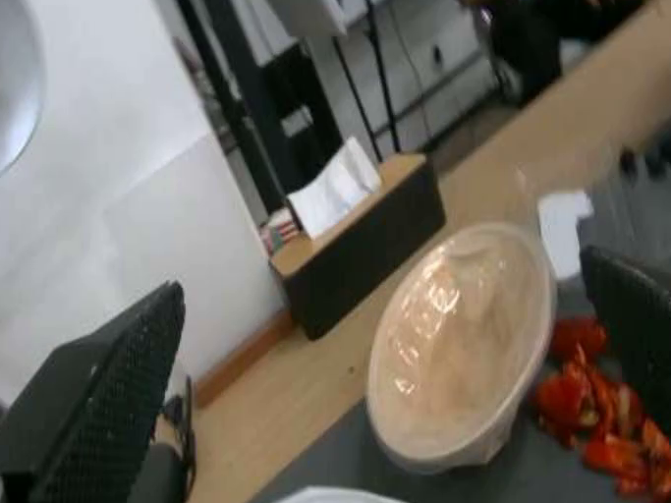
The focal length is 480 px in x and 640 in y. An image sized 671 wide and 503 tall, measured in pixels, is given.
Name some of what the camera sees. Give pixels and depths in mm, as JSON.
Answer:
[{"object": "beige bowl", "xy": [462, 352], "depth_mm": 435}]

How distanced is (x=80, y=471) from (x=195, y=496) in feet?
1.637

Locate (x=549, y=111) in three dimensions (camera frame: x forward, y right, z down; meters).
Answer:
(0.736, 0.333, -0.164)

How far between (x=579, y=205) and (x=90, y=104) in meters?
0.579

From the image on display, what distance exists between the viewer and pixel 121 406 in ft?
0.288

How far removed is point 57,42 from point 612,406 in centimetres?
62.8

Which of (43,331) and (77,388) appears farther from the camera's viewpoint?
(43,331)

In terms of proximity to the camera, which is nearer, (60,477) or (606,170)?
(60,477)

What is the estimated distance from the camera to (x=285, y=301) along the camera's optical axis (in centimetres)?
65.5

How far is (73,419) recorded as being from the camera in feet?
0.250

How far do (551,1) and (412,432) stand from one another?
1887mm

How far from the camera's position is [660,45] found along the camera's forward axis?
70.8 centimetres

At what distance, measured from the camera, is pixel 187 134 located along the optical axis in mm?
621

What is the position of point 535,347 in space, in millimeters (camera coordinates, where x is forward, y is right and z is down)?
(335, 140, 50)

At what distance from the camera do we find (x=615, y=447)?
0.326m

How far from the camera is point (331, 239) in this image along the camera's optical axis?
608 mm

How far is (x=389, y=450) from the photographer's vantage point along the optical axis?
1.127ft

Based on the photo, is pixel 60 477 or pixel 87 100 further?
pixel 87 100
